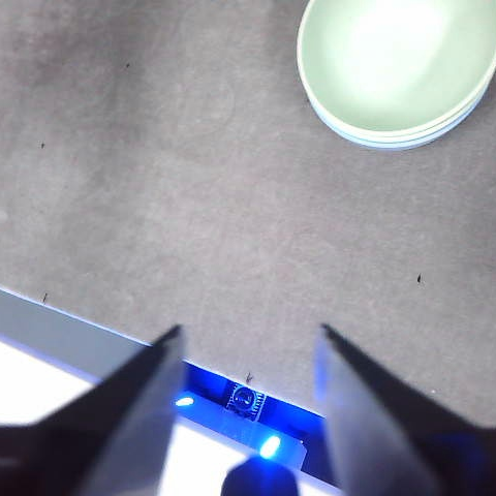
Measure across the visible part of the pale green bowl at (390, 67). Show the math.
Actual size ≈ 12.8 cm
Edge pixels: (299, 69), (494, 69)
Size in pixels = 494 - 299 = 195 px
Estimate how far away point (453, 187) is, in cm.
37.5
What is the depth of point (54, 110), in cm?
49.0
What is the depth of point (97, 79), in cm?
48.1
